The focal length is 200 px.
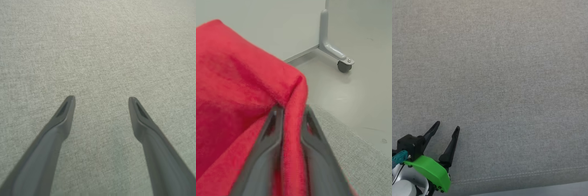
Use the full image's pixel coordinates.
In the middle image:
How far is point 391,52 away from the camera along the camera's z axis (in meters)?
0.899

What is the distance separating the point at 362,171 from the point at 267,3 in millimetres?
646

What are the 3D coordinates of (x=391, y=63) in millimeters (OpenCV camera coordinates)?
(404, -144, 851)

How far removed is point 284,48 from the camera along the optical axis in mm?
869

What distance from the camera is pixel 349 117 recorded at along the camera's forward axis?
675mm

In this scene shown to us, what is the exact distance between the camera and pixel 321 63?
88.9 centimetres

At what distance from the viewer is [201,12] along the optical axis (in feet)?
1.924

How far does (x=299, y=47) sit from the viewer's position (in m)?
0.899

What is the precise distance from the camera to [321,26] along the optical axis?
866 millimetres

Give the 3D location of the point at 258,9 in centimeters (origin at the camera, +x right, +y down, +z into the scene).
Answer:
(-12.6, -31.8, 69.9)

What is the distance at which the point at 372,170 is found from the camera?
241 millimetres

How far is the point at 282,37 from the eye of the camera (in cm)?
82.7

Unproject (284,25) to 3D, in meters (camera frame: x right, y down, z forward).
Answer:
(-0.039, -0.290, 0.786)
